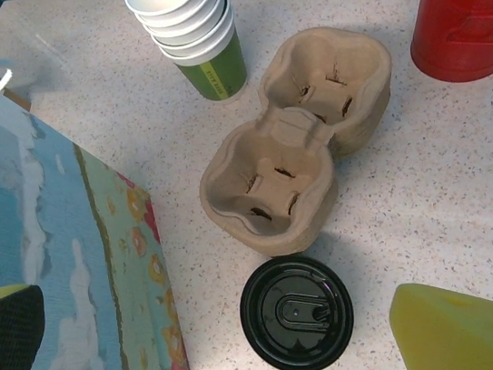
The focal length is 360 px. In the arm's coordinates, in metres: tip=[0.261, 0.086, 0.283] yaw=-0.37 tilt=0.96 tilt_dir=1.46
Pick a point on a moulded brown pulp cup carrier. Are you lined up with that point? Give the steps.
Moulded brown pulp cup carrier: at (293, 157)
Where the gripper would land, going straight down: (312, 328)
Error right in the picture ~ 0.005 m (as if seen from straight overhead; perspective puts the point's pixel left of the landing spot)
Error up in the picture ~ 0.138 m
Picture right, in the arm's axes = (cos(yaw), sin(yaw)) = (cos(-0.37), sin(-0.37)) = (0.932, -0.362)
Picture up, in the arm's axes = (-sin(yaw), cos(yaw)) = (0.362, 0.932)
Move = error right * picture right + error up * picture up = 0.005 * (0.932, -0.362) + 0.138 * (0.362, 0.932) = (0.055, 0.127) m
Target = tip + move = (0.261, 0.086) + (0.055, 0.127) = (0.316, 0.213) m
Length of the move = sqrt(0.055**2 + 0.127**2) = 0.138 m
Lined up (within 0.02 m)? 0.138 >= 0.02, so no
